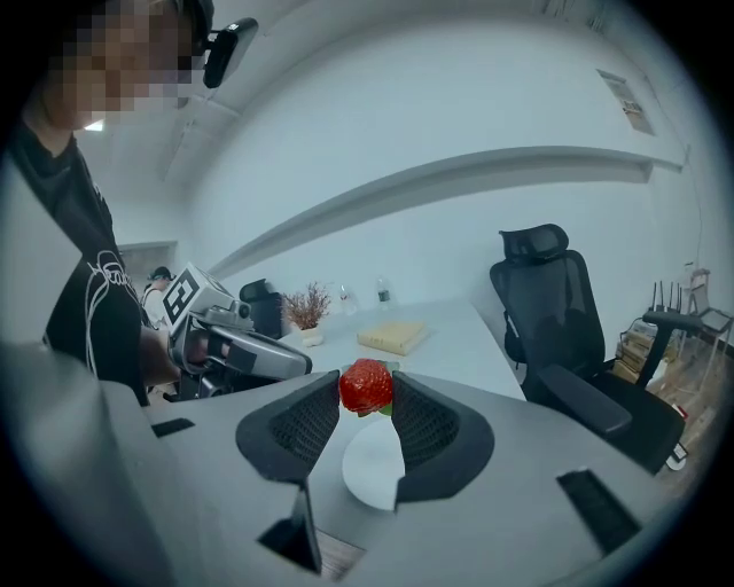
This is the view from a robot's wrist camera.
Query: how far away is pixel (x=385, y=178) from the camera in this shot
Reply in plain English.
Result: The image puts pixel (x=385, y=178) at a depth of 81.1 cm.
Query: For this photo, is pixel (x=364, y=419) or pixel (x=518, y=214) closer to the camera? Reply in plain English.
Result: Out of pixel (x=364, y=419) and pixel (x=518, y=214), closest to the camera is pixel (x=364, y=419).
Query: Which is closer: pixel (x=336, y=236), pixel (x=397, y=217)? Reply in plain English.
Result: Looking at pixel (x=336, y=236) and pixel (x=397, y=217), the camera sits closer to pixel (x=397, y=217).
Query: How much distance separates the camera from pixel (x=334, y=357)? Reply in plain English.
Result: Along the camera's viewing axis, pixel (x=334, y=357) is 57.7 cm out.
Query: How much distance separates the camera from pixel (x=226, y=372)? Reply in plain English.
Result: Seen from the camera, pixel (x=226, y=372) lies at a depth of 15.6 cm.
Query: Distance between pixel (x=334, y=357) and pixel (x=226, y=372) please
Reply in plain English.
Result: Measured in 3D, the distance from pixel (x=334, y=357) to pixel (x=226, y=372) is 44.5 cm.
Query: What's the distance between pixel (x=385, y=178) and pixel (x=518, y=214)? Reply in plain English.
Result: Going straight from pixel (x=385, y=178) to pixel (x=518, y=214) covers 74.6 cm.
